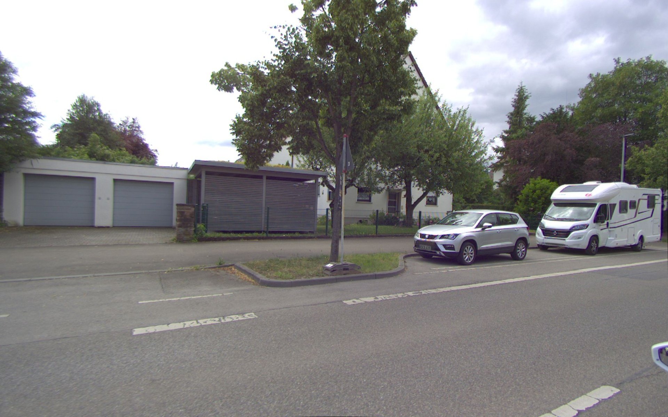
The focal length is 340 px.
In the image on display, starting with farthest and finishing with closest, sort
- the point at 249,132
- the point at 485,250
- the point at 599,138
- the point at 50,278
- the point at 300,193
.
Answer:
the point at 599,138
the point at 300,193
the point at 485,250
the point at 249,132
the point at 50,278

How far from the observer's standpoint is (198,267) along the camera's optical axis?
7.92m

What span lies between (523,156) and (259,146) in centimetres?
2613

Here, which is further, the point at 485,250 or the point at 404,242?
the point at 404,242

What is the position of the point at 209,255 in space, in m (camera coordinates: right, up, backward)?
(-3.37, -1.15, -9.13)

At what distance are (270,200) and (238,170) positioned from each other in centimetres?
175

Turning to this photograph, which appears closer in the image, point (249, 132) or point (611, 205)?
point (249, 132)

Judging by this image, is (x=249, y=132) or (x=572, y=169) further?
(x=572, y=169)

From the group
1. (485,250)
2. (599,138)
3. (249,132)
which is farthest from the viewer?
(599,138)

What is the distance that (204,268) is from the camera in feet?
26.2

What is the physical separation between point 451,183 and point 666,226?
26306 mm

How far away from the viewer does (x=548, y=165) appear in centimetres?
2702

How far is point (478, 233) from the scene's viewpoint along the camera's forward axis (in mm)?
10274

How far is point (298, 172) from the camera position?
49.1 feet

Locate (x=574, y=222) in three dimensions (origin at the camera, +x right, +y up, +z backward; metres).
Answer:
(9.43, -0.46, -13.58)

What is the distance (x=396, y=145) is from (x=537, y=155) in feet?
63.2

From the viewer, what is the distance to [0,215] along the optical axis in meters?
13.0

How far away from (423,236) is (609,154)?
82.0ft

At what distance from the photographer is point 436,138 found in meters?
16.8

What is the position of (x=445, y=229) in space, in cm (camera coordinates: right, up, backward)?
(320, -51, -1005)

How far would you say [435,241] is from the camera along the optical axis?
32.7 feet

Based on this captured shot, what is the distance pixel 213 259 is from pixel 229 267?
24.5 inches

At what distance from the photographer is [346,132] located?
8.41 meters
